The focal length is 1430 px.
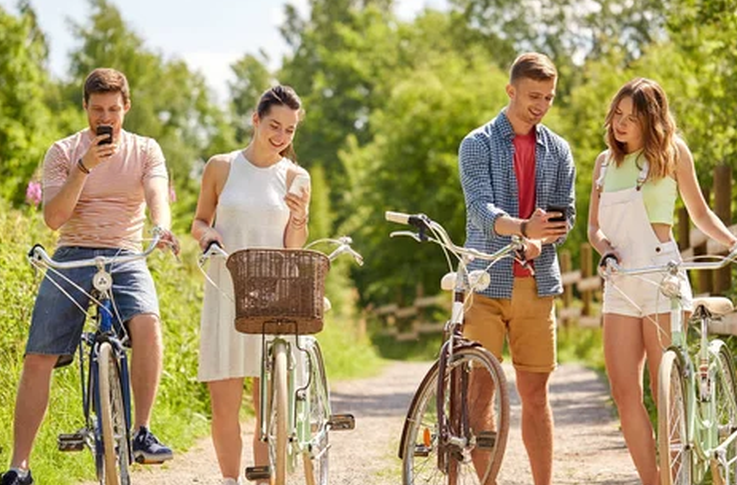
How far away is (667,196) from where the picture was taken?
6.15m

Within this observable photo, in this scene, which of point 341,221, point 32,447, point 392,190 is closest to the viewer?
point 32,447

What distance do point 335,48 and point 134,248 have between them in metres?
51.3

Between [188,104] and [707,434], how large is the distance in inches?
2216

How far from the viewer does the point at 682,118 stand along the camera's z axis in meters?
20.8

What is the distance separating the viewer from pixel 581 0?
51.6 meters

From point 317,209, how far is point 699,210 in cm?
3110

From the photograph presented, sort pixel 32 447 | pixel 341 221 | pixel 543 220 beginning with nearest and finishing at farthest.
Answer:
1. pixel 543 220
2. pixel 32 447
3. pixel 341 221

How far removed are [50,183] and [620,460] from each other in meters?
4.11

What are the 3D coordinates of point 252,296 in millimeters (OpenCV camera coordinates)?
(-485, 226, 5958)

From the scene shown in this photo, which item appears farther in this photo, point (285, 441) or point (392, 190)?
point (392, 190)

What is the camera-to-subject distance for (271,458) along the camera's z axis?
19.8 feet

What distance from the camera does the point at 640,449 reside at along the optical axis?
20.0 feet

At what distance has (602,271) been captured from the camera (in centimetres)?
607

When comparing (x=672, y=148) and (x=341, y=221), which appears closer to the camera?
(x=672, y=148)

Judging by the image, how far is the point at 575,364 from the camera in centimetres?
1958

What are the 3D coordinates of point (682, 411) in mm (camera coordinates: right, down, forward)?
(1267, 682, 5763)

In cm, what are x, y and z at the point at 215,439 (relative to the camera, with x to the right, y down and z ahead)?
(-70, 91, 658)

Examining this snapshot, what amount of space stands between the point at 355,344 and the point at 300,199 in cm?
1778

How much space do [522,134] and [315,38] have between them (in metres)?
52.1

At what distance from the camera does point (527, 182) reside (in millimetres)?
6364

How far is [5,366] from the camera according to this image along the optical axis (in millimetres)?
8436

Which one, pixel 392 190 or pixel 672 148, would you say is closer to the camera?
pixel 672 148
